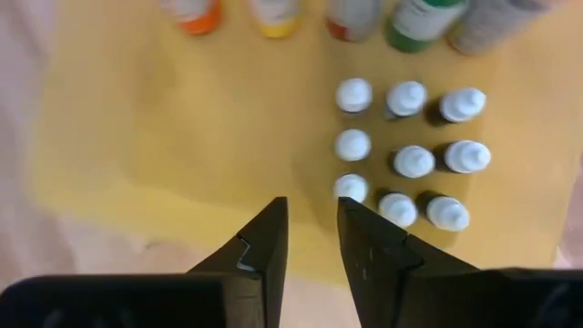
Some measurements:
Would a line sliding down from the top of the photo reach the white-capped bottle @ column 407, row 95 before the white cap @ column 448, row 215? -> Yes.
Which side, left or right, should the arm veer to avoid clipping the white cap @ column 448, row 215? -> Left.
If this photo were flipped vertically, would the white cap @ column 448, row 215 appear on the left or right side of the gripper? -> Right.
